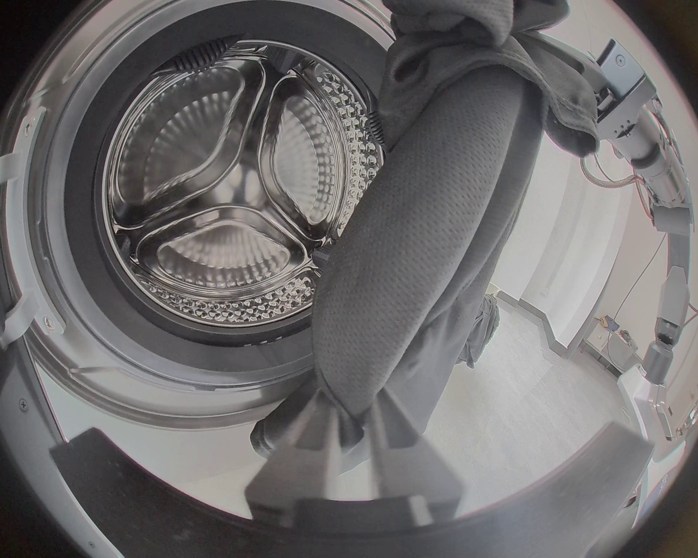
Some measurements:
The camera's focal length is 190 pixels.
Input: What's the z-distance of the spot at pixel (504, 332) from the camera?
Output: Roughly 1221mm.
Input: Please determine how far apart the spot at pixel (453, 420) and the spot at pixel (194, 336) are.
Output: Estimated: 734mm.
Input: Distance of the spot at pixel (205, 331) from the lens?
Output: Approximately 156mm.
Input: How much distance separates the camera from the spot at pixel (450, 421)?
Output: I'd estimate 483mm.
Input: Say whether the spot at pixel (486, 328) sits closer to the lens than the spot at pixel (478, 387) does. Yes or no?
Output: yes
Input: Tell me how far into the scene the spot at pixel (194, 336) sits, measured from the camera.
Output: Looks like 145mm.
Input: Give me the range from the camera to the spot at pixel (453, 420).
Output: The camera is 490mm from the spot at pixel (453, 420).
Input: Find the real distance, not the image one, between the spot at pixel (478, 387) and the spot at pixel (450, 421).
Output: Somewhere around 284mm.
